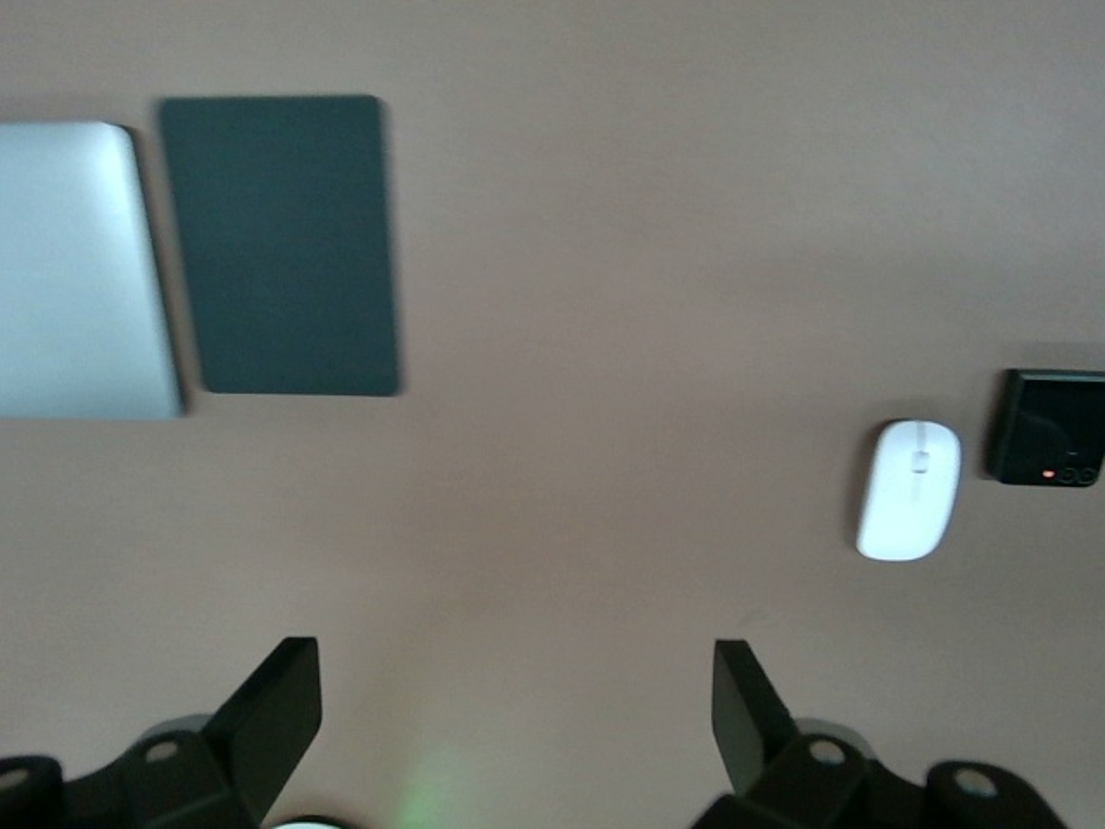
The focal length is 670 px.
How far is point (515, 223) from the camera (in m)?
0.459
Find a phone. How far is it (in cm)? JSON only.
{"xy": [1048, 427], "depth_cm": 46.8}
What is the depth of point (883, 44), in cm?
41.1
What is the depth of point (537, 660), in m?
0.572
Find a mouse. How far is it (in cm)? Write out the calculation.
Position in the image: (910, 489)
Endpoints: (897, 560), (924, 421)
Span in pixels = √((924 − 897)² + (560 − 421)²) = 142 px
Real span ≈ 10.9 cm
Depth = focal length × real span / span in pixels = 670 × 10.9 / 142 = 51.4 cm
